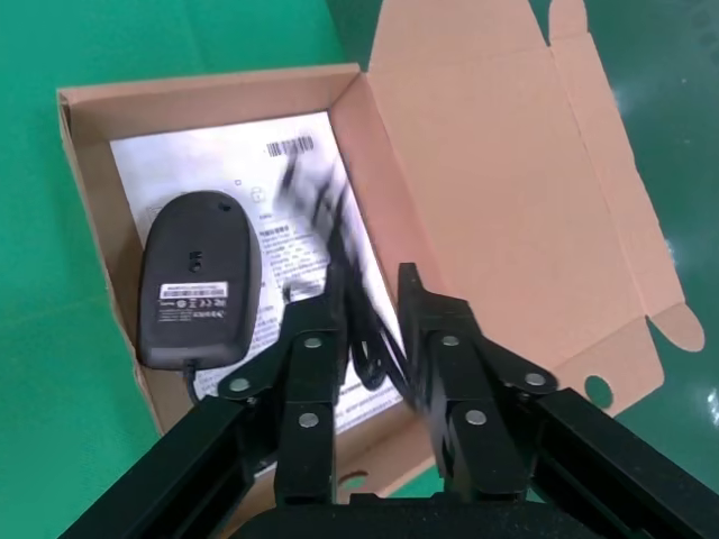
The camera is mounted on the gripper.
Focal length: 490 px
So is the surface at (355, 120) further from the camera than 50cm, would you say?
nope
